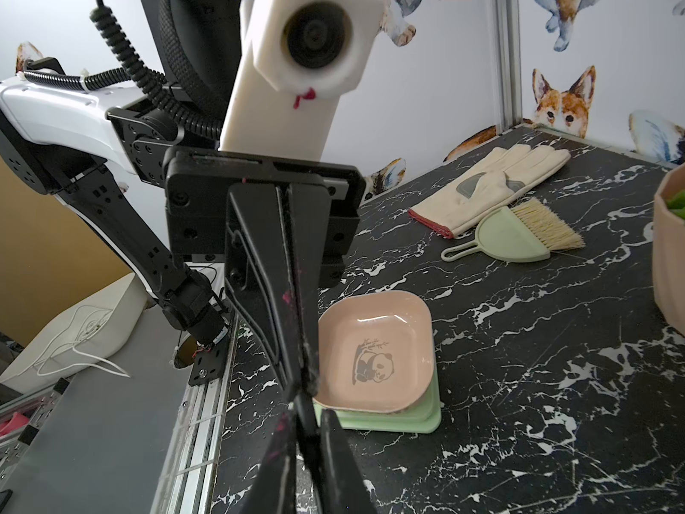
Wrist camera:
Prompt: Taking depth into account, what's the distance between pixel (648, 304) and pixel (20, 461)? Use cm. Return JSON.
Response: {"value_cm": 104.9}

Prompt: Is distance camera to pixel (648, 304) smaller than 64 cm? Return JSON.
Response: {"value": true}

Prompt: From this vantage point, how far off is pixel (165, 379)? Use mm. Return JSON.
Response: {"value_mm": 523}

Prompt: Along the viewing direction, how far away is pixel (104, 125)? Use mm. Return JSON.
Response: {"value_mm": 205}

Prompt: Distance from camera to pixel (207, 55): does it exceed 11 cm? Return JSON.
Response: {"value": true}

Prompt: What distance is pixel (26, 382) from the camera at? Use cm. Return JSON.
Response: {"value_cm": 62.4}

